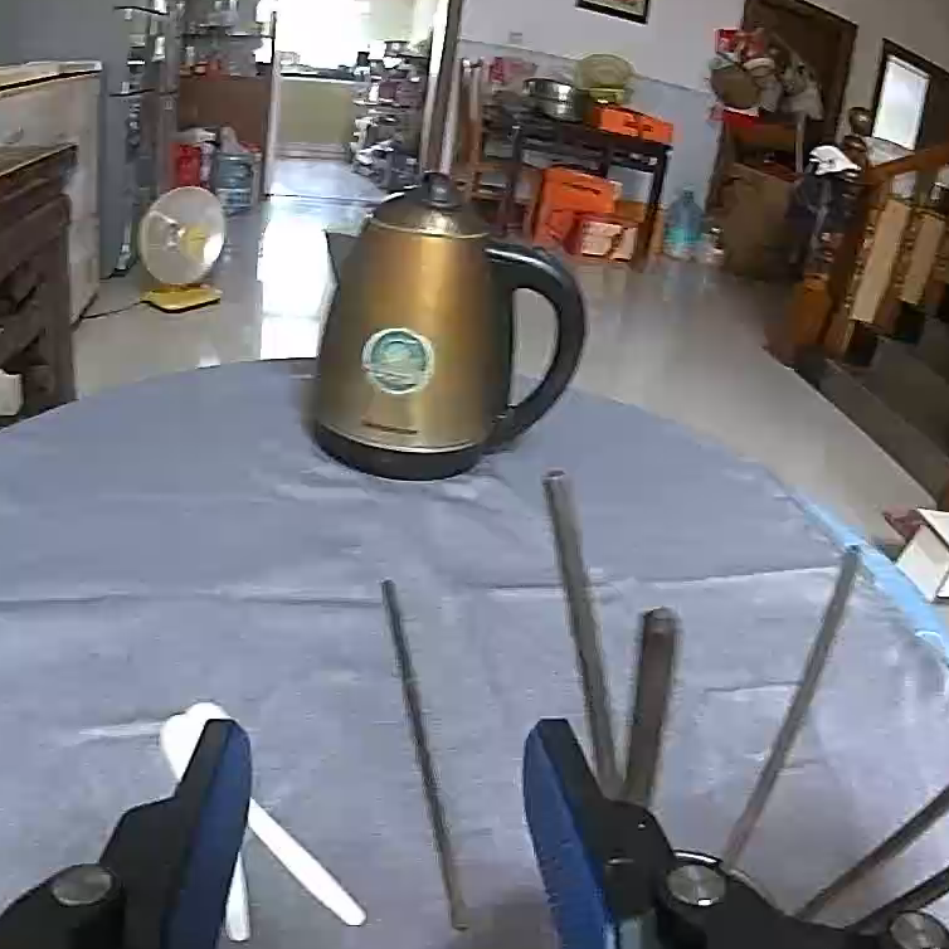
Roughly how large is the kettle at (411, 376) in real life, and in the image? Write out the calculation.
True size ≈ 22.0 cm
Edges: (348, 463), (510, 243)
Size in pixels = √((510 - 348)² + (463 - 243)²) = 273 px
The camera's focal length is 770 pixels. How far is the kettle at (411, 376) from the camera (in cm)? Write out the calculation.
Distance from the camera = focal length · true size / size in pixels = 770 · 22.0 / 273 = 62.1 cm
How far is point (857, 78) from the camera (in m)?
3.938
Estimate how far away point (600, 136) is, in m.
3.597
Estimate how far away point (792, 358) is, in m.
3.047
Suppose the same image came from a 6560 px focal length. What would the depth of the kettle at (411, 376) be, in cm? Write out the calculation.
Distance from the camera = focal length · true size / size in pixels = 6560 · 22.0 / 273 = 528.6 cm
